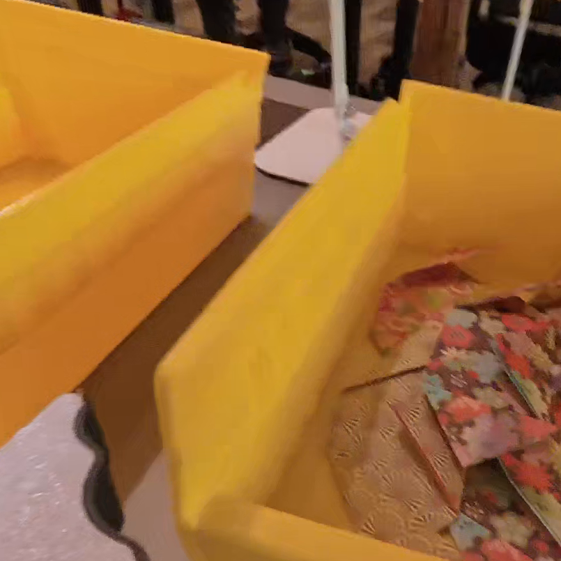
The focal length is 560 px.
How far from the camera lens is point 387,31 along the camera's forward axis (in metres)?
3.912

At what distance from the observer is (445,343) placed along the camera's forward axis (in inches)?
11.25

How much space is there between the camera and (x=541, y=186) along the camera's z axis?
354 mm

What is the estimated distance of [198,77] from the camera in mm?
420

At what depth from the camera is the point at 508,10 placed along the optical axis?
2.106 metres

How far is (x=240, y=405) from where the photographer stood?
0.196 m
